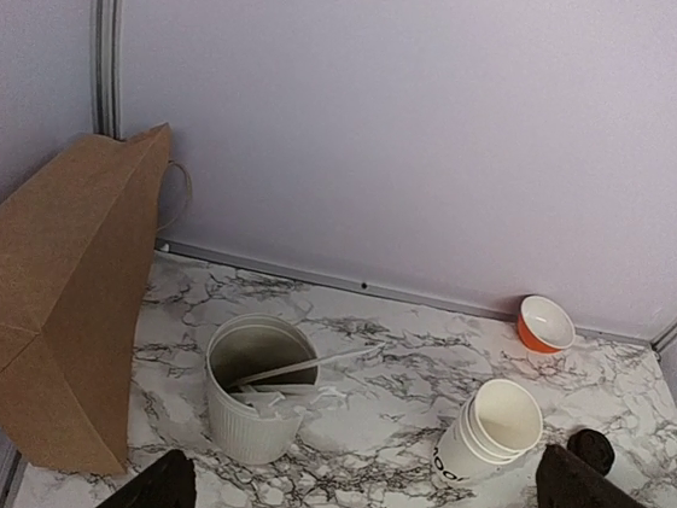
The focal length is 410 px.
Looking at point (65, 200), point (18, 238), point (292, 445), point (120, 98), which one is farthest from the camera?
point (120, 98)

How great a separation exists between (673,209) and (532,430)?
48.8 cm

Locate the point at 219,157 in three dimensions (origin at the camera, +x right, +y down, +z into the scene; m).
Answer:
(-0.170, -0.137, 0.552)

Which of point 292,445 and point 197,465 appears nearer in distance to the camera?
point 197,465

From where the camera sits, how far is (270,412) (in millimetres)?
316

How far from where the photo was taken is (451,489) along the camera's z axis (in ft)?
1.45

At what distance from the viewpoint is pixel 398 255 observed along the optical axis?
651mm

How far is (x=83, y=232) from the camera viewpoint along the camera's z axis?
0.896 feet

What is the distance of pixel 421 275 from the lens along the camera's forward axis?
675mm

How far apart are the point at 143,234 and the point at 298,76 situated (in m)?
0.27

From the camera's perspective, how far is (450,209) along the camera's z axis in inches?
23.09

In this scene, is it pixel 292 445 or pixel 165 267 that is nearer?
pixel 292 445

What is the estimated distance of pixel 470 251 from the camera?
634mm

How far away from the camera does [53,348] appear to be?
0.713 feet

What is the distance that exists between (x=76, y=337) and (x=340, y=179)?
402mm

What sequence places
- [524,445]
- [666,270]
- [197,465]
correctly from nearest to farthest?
[524,445], [197,465], [666,270]

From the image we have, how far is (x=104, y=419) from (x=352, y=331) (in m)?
0.37

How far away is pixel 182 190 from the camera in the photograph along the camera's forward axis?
592 millimetres

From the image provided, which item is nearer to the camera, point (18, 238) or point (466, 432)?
point (18, 238)

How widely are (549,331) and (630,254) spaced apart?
21.2 cm

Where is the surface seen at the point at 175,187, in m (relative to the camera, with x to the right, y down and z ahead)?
(-0.251, -0.102, 0.589)

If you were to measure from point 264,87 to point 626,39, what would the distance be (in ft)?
1.57

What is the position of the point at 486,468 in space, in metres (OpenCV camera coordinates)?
(0.161, 0.237, 0.386)
